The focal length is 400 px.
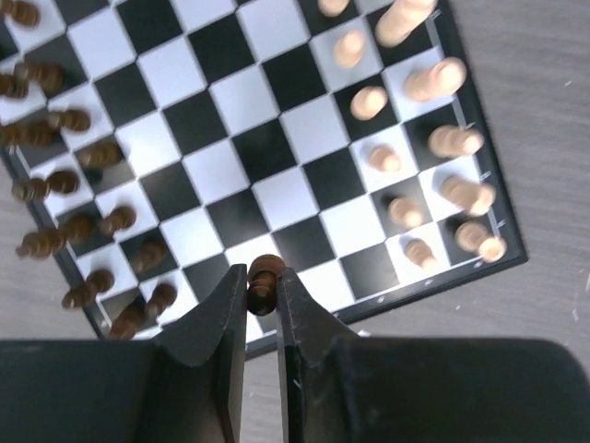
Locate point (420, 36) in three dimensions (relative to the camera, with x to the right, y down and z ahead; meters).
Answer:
(0.069, -0.102, 0.226)

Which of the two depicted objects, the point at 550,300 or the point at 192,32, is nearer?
the point at 192,32

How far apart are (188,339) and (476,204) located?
17.7cm

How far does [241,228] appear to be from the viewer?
249 millimetres

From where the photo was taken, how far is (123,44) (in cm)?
22.6

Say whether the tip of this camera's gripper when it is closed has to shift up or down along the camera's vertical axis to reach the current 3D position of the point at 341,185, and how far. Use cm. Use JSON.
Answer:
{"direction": "up", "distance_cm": 4.2}

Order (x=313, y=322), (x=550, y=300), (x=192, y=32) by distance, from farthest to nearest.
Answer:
(x=550, y=300), (x=192, y=32), (x=313, y=322)

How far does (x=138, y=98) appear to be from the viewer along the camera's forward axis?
23.2 centimetres

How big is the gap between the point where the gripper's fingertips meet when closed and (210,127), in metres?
0.121

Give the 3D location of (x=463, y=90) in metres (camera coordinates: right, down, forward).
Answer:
(0.095, -0.074, 0.233)

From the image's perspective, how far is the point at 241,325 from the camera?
109 millimetres

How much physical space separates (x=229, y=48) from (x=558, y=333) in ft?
0.934

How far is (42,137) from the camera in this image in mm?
229

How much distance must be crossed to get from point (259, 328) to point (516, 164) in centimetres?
19.4

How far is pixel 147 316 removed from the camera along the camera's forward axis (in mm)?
259

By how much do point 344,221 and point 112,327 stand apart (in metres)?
0.159

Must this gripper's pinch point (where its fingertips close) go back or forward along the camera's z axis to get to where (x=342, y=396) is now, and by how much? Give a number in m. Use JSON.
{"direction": "back", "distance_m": 0.112}

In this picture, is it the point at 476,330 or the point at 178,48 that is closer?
the point at 178,48

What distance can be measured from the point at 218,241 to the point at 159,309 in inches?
2.27

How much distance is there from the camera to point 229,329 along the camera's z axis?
8.5 cm

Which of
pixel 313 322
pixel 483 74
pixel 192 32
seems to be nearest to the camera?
pixel 313 322

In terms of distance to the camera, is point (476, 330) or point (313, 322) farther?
point (476, 330)

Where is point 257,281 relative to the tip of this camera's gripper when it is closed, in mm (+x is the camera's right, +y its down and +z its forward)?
(0, 1, -9)

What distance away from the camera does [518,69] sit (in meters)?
0.246

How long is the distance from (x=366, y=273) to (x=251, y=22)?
0.164 meters

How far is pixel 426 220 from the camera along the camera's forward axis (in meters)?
0.248

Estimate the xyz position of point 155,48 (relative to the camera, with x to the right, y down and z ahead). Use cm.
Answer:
(-8.1, -10.0, 22.7)
